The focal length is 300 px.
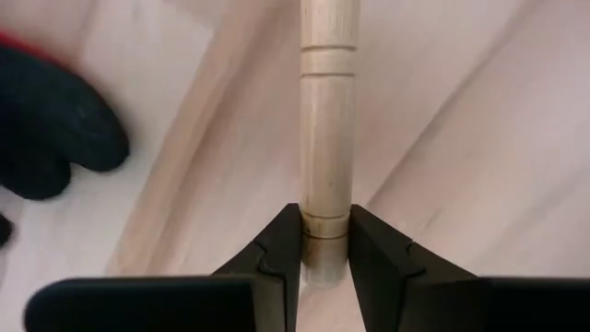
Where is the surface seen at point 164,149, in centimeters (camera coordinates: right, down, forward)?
(-5.9, -0.8, 13.1)

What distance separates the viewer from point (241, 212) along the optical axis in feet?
0.464

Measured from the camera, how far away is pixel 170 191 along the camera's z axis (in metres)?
0.137

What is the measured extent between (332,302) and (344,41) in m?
0.131

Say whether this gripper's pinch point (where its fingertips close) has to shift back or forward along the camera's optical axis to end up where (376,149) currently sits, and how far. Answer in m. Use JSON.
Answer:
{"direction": "forward", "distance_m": 0.022}

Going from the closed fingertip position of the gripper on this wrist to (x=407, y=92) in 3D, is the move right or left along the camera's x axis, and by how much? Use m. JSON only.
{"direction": "right", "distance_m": 0.035}

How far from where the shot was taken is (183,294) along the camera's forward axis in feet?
0.114

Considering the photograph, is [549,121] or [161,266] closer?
[549,121]

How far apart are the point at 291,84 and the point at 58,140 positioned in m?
0.094

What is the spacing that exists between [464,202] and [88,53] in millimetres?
175

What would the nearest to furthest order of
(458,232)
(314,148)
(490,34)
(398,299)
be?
(398,299)
(314,148)
(490,34)
(458,232)

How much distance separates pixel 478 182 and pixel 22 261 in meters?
0.227

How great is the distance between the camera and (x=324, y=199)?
9.3 centimetres

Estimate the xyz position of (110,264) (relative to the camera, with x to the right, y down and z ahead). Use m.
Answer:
(-0.095, 0.048, 0.150)

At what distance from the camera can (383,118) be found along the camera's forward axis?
0.416ft

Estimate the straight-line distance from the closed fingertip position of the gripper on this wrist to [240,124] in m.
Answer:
0.055

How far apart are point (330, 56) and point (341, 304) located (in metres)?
0.130

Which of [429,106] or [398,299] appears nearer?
[398,299]

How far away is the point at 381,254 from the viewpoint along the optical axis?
6.9cm

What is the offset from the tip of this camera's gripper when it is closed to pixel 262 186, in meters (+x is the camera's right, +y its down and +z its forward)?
(-0.026, -0.011, 0.027)

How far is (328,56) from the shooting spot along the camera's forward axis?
0.275ft

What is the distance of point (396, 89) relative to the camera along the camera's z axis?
0.403 ft

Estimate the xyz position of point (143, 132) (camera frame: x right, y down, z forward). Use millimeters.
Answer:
(-67, -16, 128)

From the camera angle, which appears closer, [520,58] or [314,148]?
[314,148]

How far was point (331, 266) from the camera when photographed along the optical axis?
0.321 ft

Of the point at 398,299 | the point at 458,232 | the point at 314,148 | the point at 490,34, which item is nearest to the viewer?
the point at 398,299

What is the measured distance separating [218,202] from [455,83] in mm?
116
